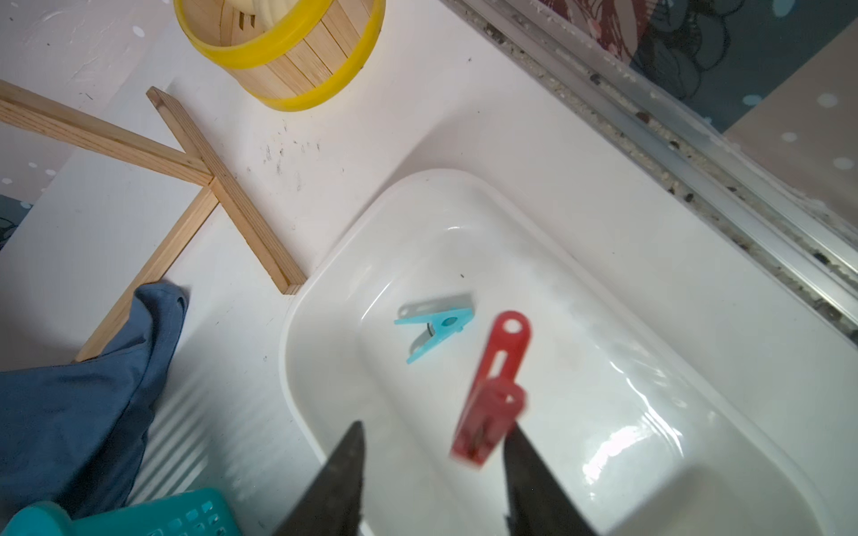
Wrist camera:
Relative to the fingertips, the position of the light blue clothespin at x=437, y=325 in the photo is higher.
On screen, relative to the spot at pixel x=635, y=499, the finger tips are higher.
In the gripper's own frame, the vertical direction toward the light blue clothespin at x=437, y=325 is down.
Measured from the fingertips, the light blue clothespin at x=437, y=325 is 11.2cm away.
